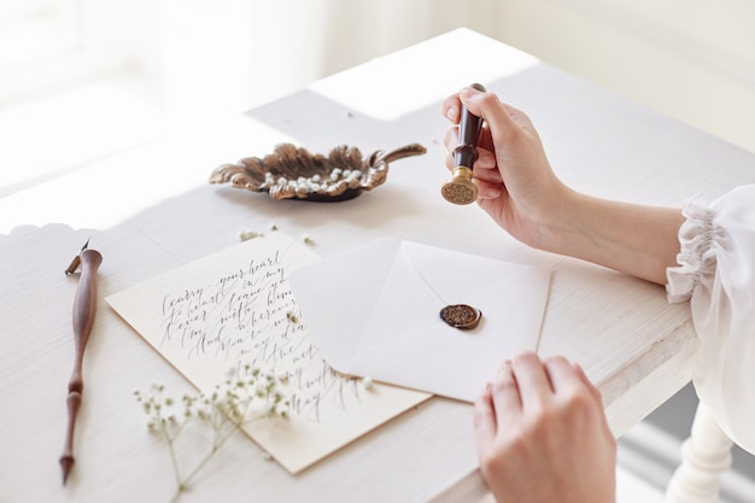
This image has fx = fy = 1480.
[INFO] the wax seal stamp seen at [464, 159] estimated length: 84 mm.
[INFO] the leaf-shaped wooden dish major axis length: 166 mm.
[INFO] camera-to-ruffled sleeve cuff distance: 1033 mm.
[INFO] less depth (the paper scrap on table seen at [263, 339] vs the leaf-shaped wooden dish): The paper scrap on table.
